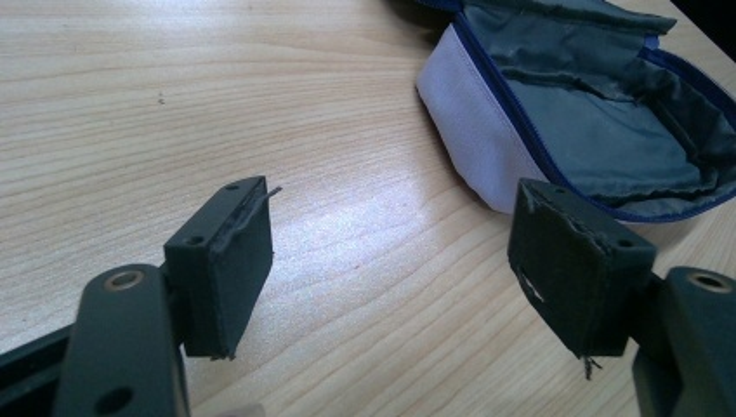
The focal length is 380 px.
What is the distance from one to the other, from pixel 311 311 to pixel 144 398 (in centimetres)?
8.7

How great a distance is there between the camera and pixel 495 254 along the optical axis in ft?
0.57

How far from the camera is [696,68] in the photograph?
264 millimetres

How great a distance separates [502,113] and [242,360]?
0.463 ft

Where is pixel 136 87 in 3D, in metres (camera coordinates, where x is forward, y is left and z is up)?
(0.151, 0.093, 0.049)

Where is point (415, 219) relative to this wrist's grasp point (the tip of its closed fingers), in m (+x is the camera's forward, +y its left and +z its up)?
(0.060, -0.016, -0.010)

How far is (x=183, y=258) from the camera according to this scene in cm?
6.9

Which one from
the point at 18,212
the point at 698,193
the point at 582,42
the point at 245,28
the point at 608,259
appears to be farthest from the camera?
the point at 582,42

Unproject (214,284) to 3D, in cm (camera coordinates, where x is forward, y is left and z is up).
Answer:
(7.1, 2.9, -1.4)

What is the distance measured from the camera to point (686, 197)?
9.02 inches

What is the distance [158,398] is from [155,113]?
132 millimetres

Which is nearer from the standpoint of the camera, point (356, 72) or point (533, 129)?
point (533, 129)

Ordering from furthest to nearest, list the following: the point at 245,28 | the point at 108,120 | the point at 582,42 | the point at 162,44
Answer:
the point at 582,42 → the point at 245,28 → the point at 162,44 → the point at 108,120

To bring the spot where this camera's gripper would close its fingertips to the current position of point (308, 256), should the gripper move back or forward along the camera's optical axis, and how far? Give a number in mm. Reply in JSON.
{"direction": "forward", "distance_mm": 35}

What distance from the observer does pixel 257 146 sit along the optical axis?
0.16 m

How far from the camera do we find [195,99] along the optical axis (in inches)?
6.20

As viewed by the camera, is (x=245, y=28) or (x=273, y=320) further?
(x=245, y=28)

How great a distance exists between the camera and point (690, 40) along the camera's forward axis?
438 millimetres

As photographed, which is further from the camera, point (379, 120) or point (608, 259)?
point (379, 120)

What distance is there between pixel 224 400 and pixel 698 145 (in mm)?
337

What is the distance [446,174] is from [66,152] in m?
0.15

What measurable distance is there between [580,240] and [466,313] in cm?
9.0

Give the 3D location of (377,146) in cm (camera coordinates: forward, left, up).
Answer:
(18.1, -0.4, 3.0)

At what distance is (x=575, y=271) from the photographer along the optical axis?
7.4cm

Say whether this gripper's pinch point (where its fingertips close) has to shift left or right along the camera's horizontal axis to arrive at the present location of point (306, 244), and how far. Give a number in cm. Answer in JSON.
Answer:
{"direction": "left", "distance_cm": 2.8}

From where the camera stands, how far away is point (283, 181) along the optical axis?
0.505ft

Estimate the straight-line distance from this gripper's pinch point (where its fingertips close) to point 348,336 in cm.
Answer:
5.7
